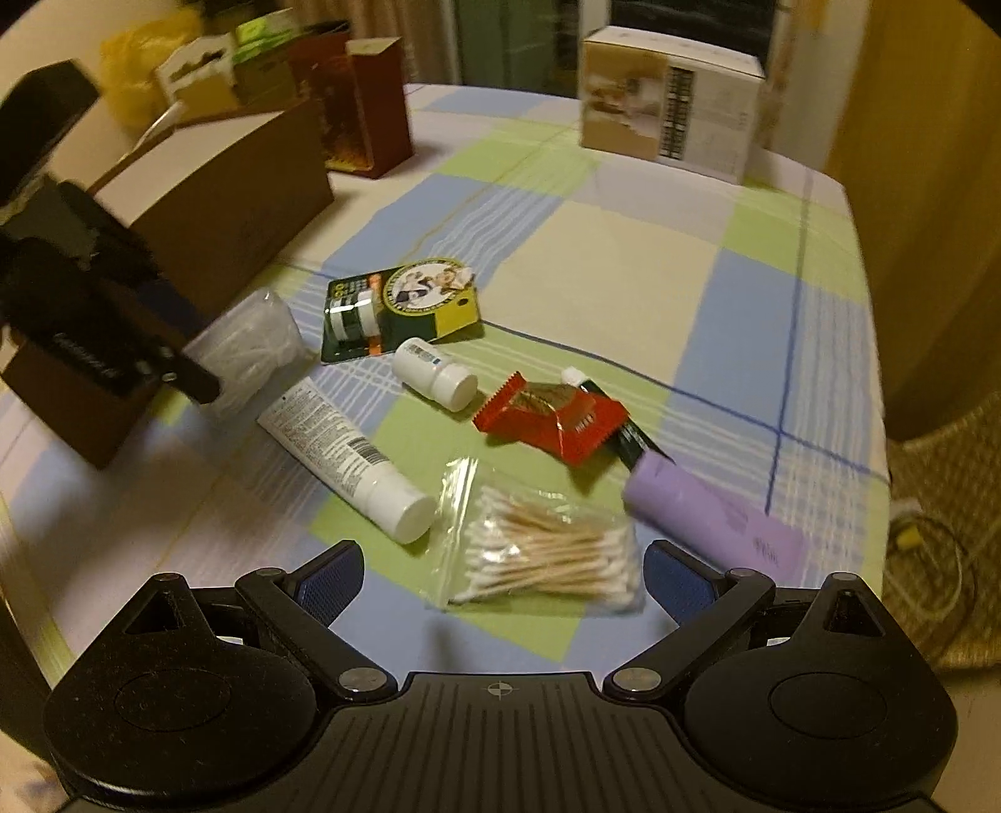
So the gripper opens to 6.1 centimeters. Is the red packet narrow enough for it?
yes
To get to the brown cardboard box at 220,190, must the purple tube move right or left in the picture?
left
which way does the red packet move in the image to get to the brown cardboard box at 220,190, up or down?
up
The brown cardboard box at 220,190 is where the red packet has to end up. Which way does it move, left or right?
left
